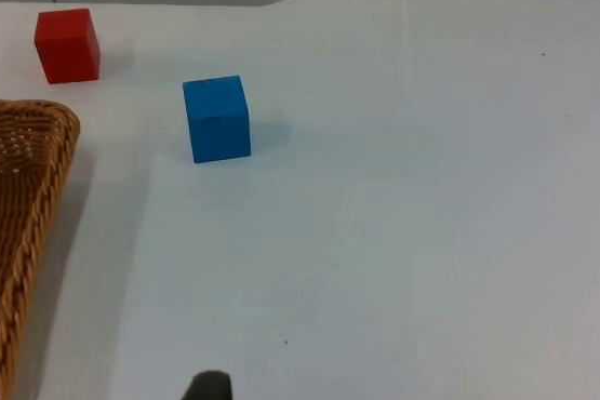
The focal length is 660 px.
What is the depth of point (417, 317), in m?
0.46
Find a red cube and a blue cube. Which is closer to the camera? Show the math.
Red cube: pixel (65, 44), depth ≈ 61.3 cm
Blue cube: pixel (216, 118), depth ≈ 52.5 cm
Compare the depths: 52.5 < 61.3
Answer: blue cube
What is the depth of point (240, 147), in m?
0.56
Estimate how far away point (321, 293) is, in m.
0.47
